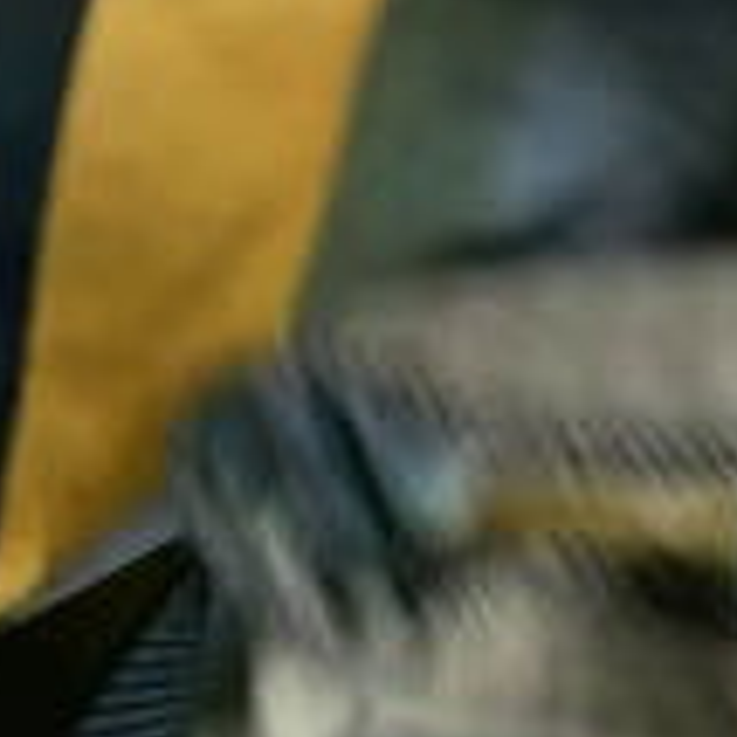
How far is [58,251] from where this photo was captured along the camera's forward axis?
21.7 centimetres

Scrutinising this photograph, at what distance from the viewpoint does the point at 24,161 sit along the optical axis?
0.690 feet

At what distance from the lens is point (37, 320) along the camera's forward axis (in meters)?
0.22

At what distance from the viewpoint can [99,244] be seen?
0.714 ft

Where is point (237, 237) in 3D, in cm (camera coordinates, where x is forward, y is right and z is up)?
(22.3, -1.8, 1.8)

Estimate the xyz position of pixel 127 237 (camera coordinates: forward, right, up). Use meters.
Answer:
(0.218, -0.032, 0.017)

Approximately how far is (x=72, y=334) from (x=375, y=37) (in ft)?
0.18

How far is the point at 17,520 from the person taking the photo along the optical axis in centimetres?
23.4

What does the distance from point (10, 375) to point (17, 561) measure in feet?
0.10

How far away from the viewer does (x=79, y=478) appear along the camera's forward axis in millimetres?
233

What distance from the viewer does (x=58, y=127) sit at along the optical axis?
0.687 ft

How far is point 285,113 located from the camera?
0.22m

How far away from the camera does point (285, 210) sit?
0.731 feet

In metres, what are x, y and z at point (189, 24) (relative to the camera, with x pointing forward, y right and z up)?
(0.208, -0.022, 0.043)
